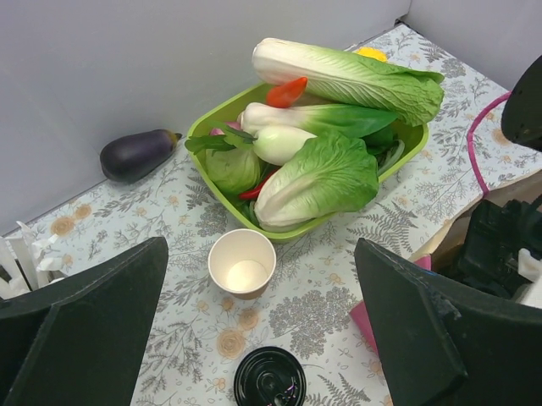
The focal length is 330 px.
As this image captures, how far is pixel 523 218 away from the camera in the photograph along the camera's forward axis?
9.38 inches

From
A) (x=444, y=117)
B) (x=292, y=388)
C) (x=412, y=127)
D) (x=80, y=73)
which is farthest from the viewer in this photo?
(x=444, y=117)

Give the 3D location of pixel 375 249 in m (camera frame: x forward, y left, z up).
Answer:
(0.126, -0.042, -0.016)

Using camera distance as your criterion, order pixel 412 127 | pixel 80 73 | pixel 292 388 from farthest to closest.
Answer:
pixel 412 127 > pixel 80 73 > pixel 292 388

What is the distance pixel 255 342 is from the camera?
1.522ft

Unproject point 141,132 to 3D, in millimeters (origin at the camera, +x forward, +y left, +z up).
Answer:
(605, 226, 135)

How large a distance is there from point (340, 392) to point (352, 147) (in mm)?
324

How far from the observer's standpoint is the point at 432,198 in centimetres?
56.1

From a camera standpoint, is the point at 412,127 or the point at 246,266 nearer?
the point at 246,266

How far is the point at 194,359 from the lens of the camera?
457 millimetres

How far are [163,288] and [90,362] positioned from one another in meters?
0.445

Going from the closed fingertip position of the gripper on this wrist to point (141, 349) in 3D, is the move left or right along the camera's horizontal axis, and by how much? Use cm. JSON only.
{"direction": "left", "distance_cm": 4.4}

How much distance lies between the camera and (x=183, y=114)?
0.636 meters

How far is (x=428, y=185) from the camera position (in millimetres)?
574

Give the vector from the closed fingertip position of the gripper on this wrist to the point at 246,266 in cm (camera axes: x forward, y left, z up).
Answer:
(36.2, 2.7, -7.6)

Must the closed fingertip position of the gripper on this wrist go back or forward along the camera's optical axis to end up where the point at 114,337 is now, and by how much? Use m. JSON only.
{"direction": "back", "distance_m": 0.050}

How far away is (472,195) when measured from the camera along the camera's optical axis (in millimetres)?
560

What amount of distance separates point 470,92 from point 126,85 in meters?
0.663

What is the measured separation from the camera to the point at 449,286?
9.1 cm

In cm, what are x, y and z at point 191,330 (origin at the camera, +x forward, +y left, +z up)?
(47.6, 10.4, -17.9)

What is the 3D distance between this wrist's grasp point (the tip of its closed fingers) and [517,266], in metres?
0.180

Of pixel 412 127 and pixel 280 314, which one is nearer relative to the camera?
pixel 280 314

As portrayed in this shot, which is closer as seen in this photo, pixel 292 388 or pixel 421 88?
pixel 292 388

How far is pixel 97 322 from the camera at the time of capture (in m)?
0.089

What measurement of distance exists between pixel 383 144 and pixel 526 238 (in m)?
0.329

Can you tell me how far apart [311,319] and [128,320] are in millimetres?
403

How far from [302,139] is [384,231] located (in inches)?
8.01
